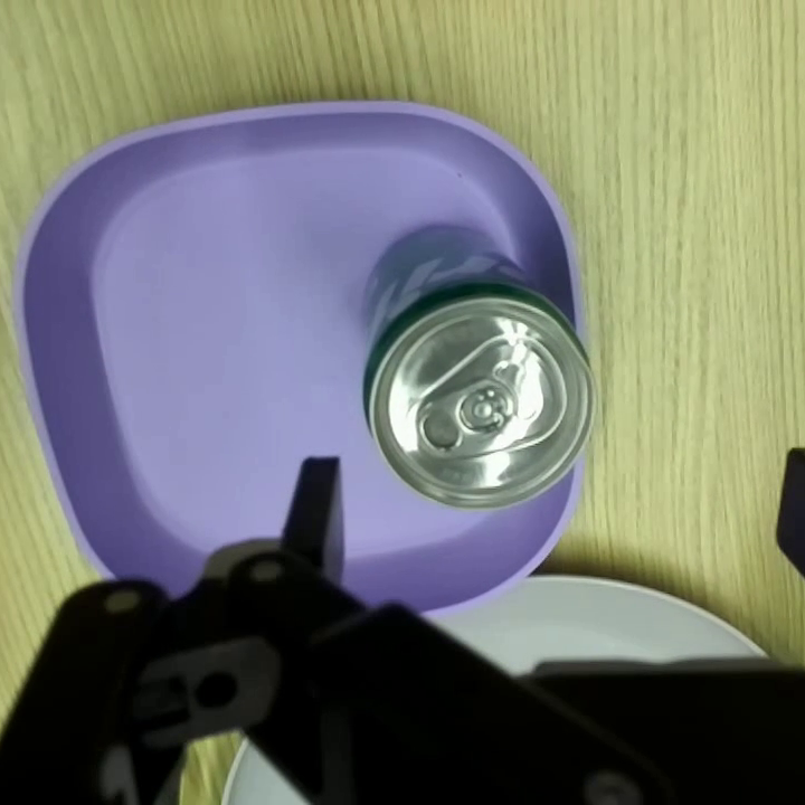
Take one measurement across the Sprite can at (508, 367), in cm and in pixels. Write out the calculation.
Physical span: about 5.2 cm
Opposite edges: (367, 367), (588, 367)
Apparent span = 588 - 367 = 221 px
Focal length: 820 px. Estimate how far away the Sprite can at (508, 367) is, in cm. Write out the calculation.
Distance from the camera = focal length * physical span / apparent span = 820 * 5.2 / 221 = 19.3 cm
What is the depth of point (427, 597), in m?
0.316
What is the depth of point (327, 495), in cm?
13.9
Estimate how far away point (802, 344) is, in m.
0.305
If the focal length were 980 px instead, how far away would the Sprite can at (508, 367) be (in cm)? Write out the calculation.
Distance from the camera = focal length * physical span / apparent span = 980 * 5.2 / 221 = 23.1 cm
